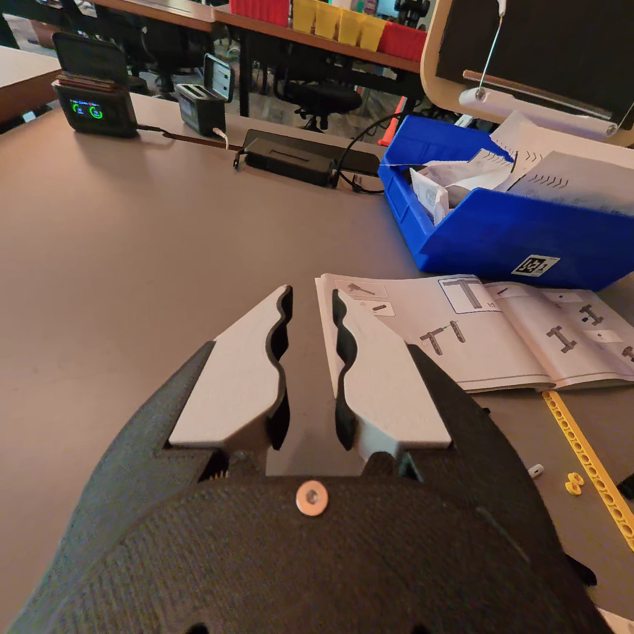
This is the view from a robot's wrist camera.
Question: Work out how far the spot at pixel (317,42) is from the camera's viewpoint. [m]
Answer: 1.207m

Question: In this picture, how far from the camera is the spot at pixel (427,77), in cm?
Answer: 33.2cm

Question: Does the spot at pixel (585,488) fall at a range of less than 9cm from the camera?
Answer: nope

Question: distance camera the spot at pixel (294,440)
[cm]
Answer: 16.7cm

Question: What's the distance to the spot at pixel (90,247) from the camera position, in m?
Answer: 0.236m

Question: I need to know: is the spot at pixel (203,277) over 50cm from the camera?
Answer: nope

